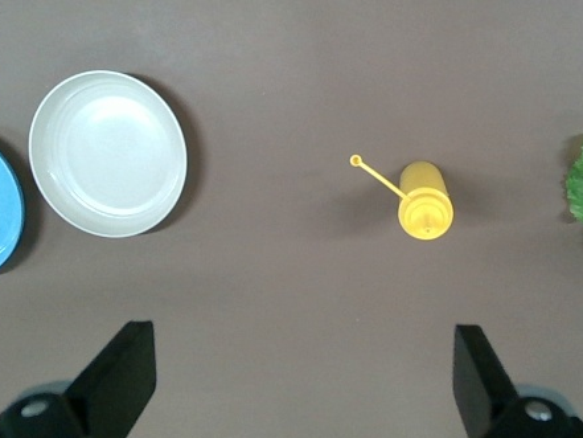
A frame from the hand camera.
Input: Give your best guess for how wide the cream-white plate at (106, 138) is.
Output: ~0.197 m
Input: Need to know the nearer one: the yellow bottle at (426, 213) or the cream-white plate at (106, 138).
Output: the yellow bottle
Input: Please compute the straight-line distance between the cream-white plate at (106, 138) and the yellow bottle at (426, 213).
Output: ~0.403 m
